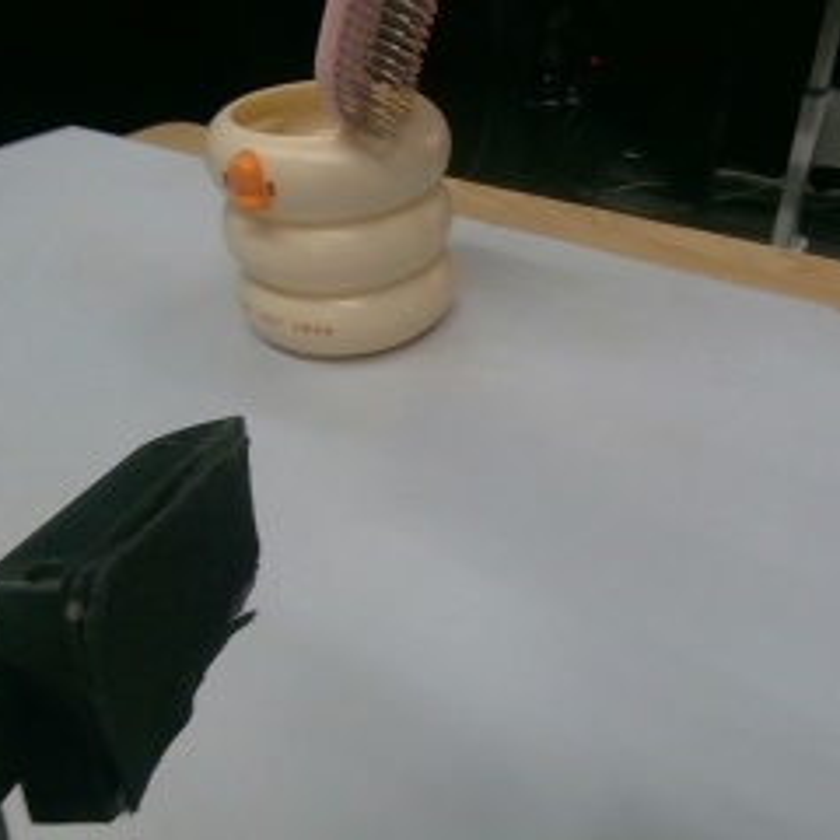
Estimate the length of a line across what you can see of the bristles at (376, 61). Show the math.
Real size ≈ 3.7 cm
Opposite edges: (316, 46), (417, 71)
Size in pixels = √((417 - 316)² + (71 - 46)²) = 104 px
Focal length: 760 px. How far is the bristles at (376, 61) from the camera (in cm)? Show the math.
Depth = focal length × real size / size in pixels = 760 × 3.7 / 104 = 27.0 cm
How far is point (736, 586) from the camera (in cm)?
23.9
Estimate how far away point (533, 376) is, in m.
0.330
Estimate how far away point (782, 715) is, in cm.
20.4
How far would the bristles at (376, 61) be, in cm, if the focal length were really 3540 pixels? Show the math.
Depth = focal length × real size / size in pixels = 3540 × 3.7 / 104 = 125.9 cm
